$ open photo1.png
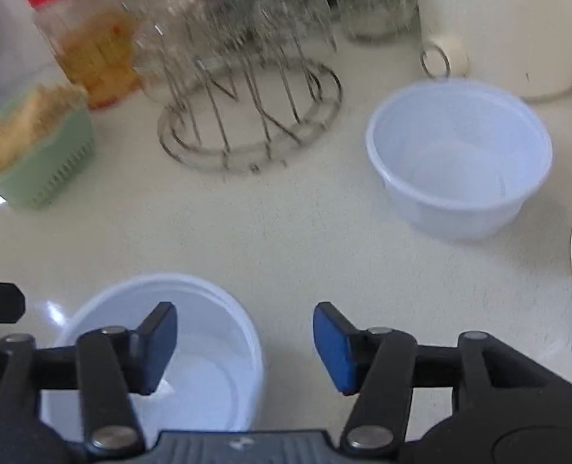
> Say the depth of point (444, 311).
Maybe 227mm.
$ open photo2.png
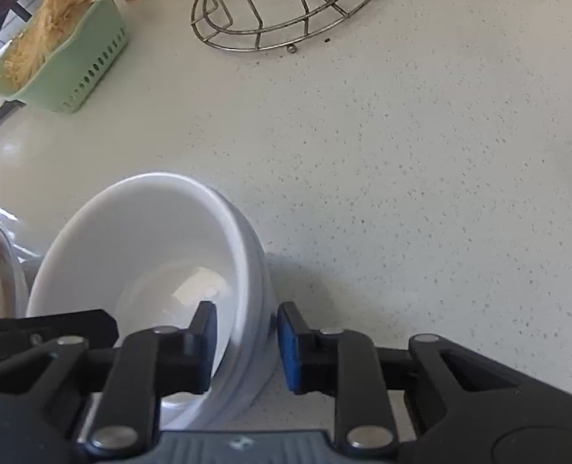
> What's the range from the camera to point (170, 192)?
Around 164mm.
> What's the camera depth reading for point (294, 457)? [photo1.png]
The depth is 52mm.
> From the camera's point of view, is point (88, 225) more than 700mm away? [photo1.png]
Nope.
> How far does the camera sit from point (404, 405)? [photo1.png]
I'd estimate 66mm.
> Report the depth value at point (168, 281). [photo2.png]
Close to 190mm.
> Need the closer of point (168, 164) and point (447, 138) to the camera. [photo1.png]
Going with point (447, 138).
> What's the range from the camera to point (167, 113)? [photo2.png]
286mm from the camera.
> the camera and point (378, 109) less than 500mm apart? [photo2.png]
Yep.
